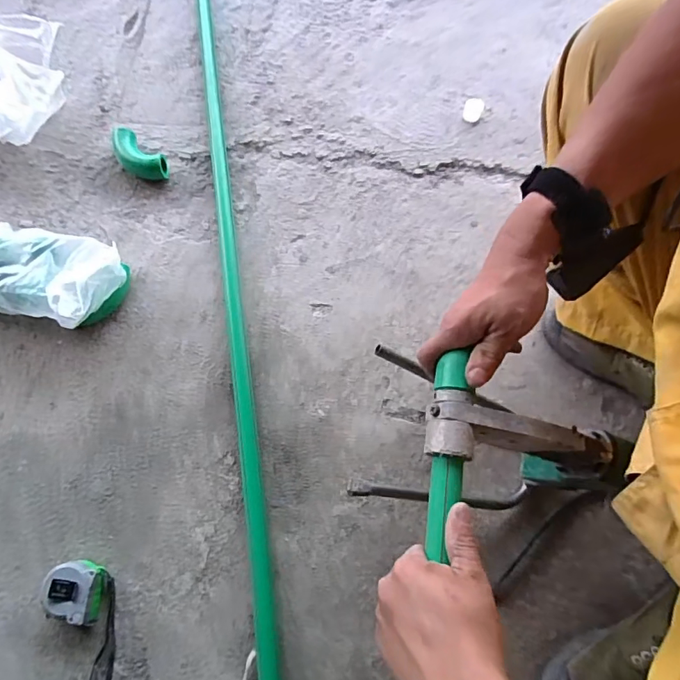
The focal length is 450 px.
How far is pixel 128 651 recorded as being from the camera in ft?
1.607

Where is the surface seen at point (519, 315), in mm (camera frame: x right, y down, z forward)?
(139, -18, 372)

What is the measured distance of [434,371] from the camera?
16.16 inches

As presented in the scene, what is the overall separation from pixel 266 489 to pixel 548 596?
1.177 ft

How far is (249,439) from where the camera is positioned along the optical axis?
0.582 meters

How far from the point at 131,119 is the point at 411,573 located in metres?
0.792

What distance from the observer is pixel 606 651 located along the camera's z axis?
1.566ft

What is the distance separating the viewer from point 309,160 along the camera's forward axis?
734mm

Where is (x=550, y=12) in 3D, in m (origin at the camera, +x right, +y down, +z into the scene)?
(0.352, -0.554, 0.853)

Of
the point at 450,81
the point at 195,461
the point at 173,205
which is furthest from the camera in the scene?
the point at 450,81

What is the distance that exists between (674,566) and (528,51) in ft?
2.645

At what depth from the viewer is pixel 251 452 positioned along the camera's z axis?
0.577 m

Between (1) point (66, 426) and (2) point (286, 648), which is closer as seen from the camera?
(2) point (286, 648)

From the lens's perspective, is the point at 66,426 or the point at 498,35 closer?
the point at 66,426

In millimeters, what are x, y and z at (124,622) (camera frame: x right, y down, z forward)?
(-259, 340, 500)

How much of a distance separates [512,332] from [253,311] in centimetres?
37.9

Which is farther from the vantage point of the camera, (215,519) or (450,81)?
(450,81)

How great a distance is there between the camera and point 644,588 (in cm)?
54.3

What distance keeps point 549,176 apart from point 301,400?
37.6cm

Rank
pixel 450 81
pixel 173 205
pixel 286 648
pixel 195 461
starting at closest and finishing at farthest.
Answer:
pixel 286 648 < pixel 195 461 < pixel 173 205 < pixel 450 81

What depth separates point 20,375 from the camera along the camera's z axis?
1.954ft

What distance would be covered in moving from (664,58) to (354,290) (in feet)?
1.313

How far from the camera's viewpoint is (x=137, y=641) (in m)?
0.495
